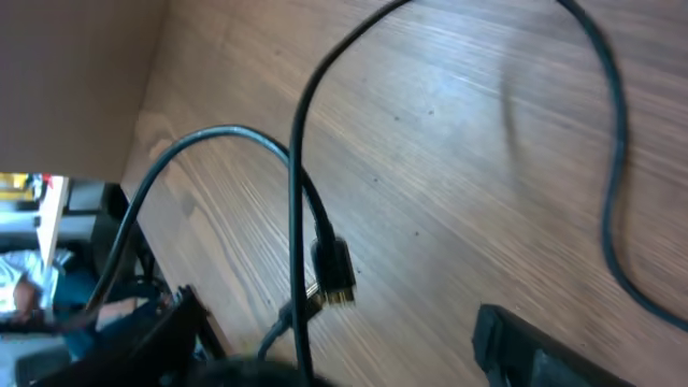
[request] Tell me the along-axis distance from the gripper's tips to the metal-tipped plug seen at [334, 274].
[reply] Roughly 4.6 centimeters.
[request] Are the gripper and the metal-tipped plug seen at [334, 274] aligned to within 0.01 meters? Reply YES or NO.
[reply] NO
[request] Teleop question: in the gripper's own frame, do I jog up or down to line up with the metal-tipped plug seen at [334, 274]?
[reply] Down.
